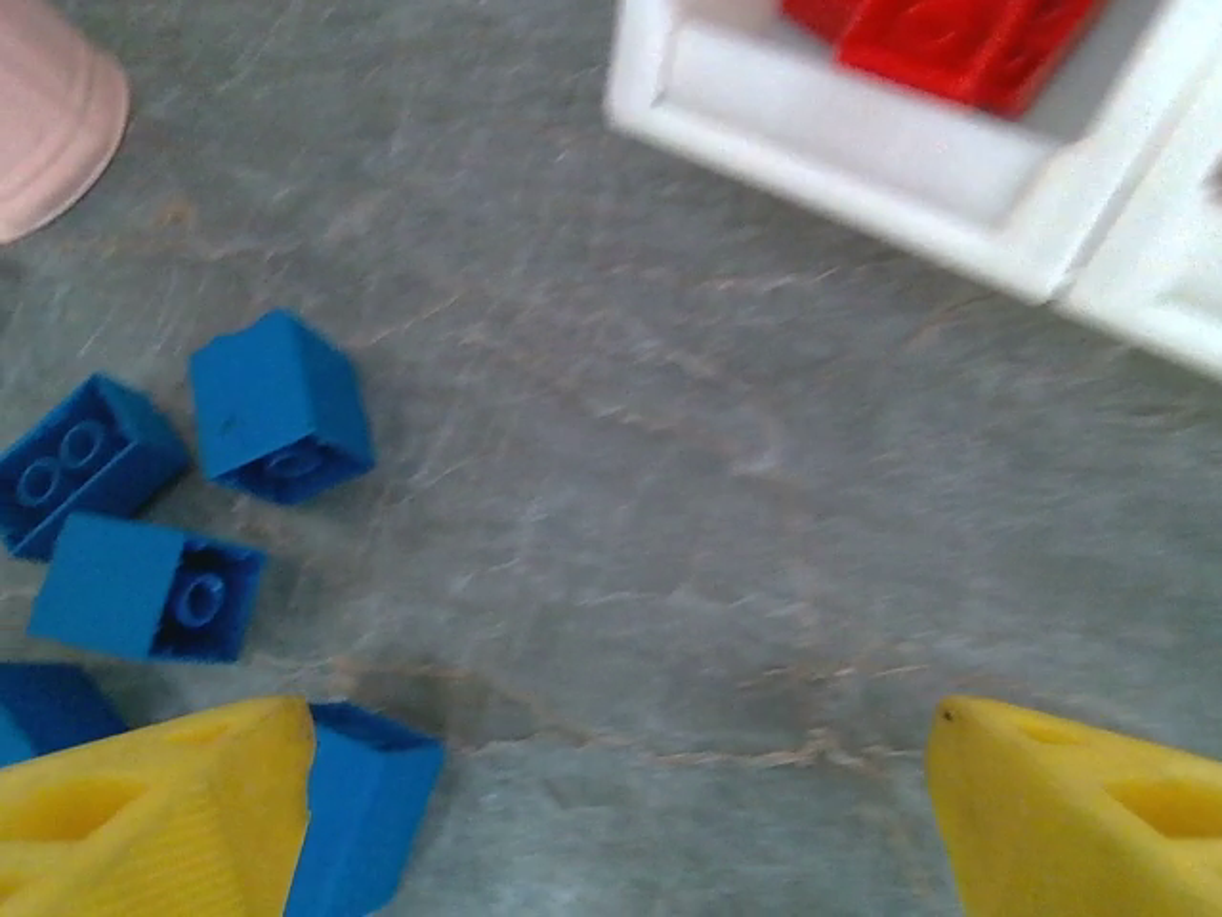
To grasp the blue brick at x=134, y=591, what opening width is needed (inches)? 1.2 inches
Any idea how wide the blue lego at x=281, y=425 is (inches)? 1.7 inches
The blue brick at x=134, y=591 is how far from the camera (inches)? 7.2 inches
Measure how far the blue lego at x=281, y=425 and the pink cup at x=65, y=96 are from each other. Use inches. 7.0 inches
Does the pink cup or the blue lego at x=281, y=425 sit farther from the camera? The pink cup
